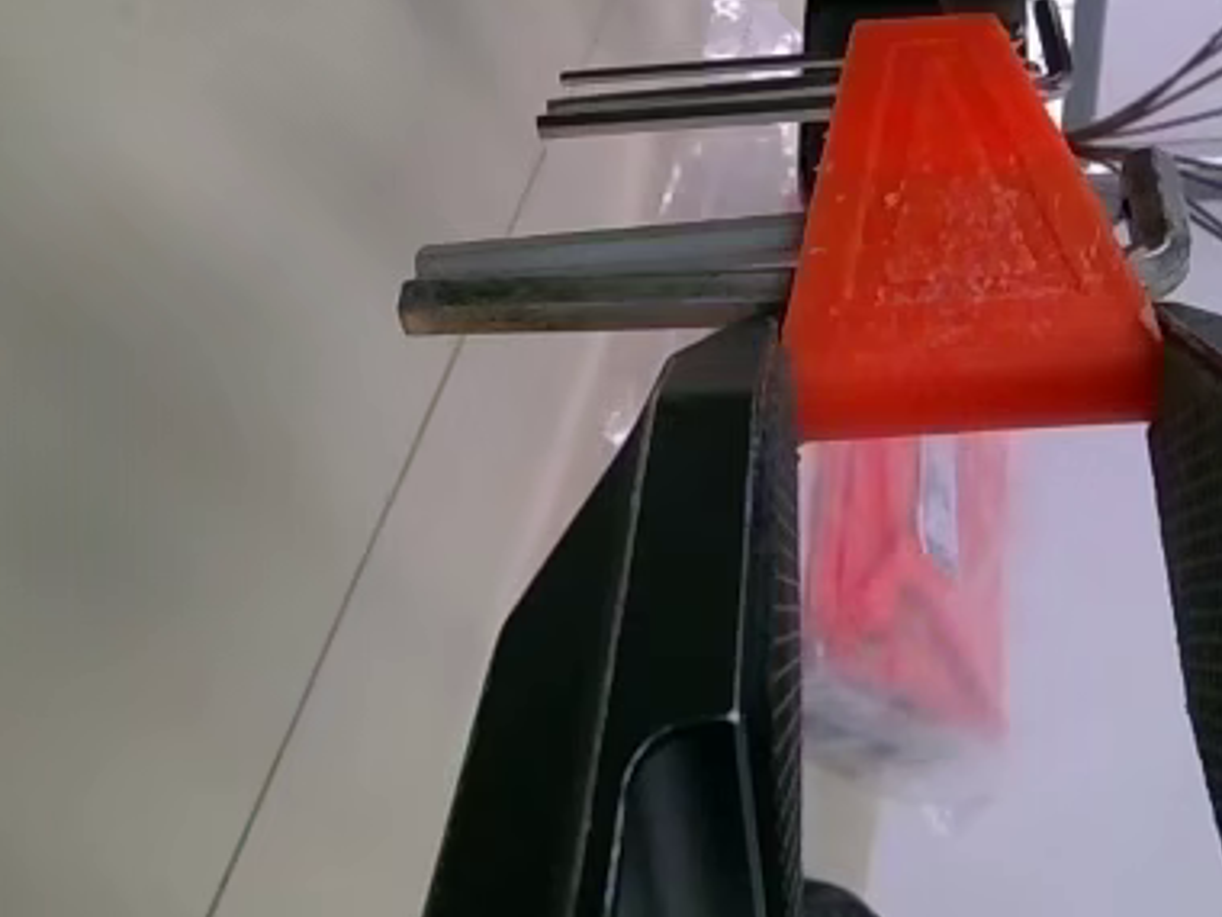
Q: Please work out how wide the orange plastic hex key holder at pixel (966, 297) is. Use a full sentence.
A: A gripper closing on the orange plastic hex key holder at pixel (966, 297) needs an opening of about 24 mm.
Q: Please report the distance between the lens and the orange plastic hex key holder at pixel (966, 297). Use a full sentence.
A: The camera is separated from the orange plastic hex key holder at pixel (966, 297) by 96 mm.
